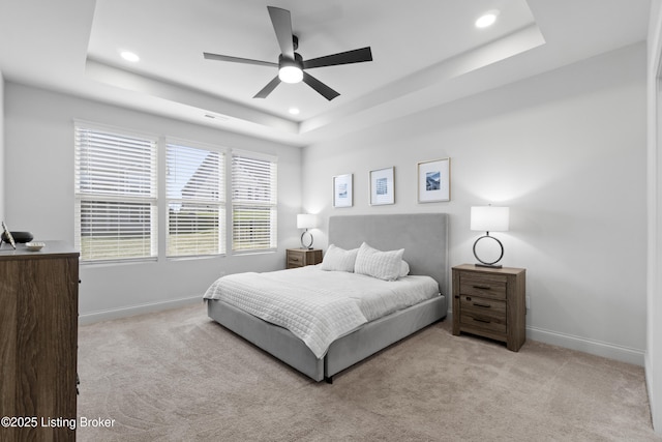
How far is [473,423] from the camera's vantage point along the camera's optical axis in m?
1.84

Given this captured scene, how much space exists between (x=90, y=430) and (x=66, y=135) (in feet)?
11.0

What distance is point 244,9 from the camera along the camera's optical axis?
246cm

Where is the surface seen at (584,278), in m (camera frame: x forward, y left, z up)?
(2.87, -2.42, -0.55)

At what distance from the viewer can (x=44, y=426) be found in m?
1.25

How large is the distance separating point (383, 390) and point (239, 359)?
131cm

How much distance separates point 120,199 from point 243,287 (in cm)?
223

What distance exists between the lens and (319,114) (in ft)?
15.7

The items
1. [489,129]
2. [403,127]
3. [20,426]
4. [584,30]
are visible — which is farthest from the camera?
[403,127]

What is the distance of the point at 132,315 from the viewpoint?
3.96m

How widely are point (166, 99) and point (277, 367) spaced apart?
335 cm

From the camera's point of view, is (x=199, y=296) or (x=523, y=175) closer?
(x=523, y=175)

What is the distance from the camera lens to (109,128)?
388 centimetres

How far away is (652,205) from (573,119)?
1181mm

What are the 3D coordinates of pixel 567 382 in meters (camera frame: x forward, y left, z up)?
(2.31, -1.81, -1.24)

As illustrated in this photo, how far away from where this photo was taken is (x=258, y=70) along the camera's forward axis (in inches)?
133

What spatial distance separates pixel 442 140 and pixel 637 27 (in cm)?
190

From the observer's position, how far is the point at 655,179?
1929mm

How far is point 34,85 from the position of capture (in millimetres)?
3363

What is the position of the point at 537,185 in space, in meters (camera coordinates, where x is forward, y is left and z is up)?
(3.16, -2.16, 0.37)

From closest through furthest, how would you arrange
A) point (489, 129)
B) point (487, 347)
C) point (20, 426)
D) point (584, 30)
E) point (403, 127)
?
1. point (20, 426)
2. point (584, 30)
3. point (487, 347)
4. point (489, 129)
5. point (403, 127)

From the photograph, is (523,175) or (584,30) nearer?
(584,30)
